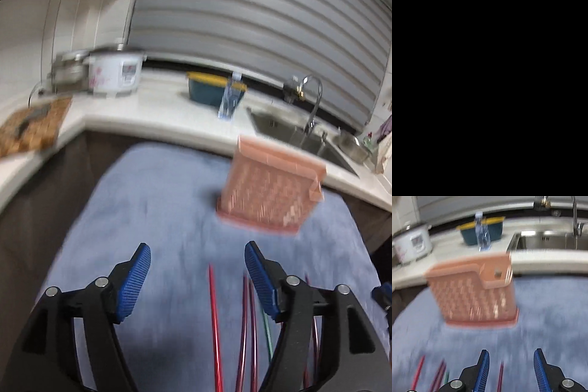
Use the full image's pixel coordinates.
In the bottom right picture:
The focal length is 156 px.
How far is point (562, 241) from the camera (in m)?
0.859
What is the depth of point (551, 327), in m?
0.310
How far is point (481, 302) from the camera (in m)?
0.307
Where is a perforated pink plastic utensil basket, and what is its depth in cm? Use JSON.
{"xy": [475, 295], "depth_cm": 29.9}
